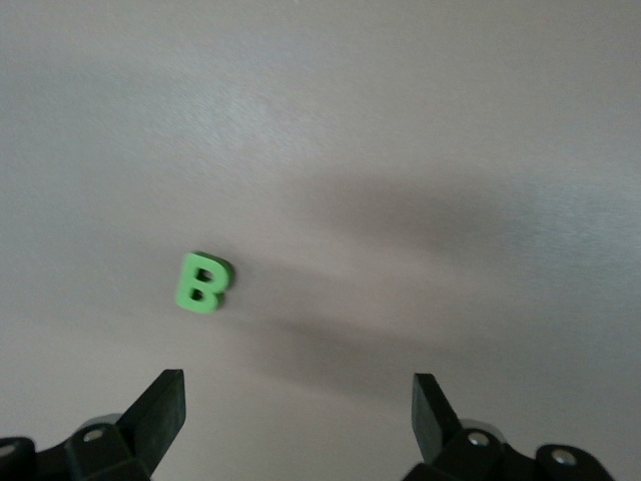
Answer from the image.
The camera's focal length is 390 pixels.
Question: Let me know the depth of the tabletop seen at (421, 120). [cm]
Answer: 18.7 cm

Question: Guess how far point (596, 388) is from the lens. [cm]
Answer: 20.4 cm

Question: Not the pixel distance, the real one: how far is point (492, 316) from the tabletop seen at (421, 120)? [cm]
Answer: 10.7 cm

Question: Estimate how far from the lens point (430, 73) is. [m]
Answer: 0.183 m

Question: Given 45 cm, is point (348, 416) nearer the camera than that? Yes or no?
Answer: Yes

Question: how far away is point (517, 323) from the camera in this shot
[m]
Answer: 0.202 m

